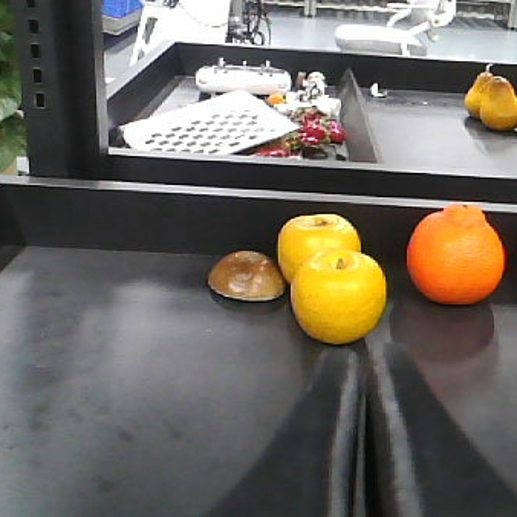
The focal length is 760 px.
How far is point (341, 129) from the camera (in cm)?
120.6
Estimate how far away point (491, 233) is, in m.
0.735
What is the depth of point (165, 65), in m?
1.392
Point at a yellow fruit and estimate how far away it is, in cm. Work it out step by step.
Location: (340, 286)
Opposite edges: (291, 296), (386, 296)
Apparent span = 386 - 291 = 95 px
Real span ≈ 8.2 cm
Distance = focal length × real span / apparent span = 760 × 8.2 / 95 = 65.6 cm
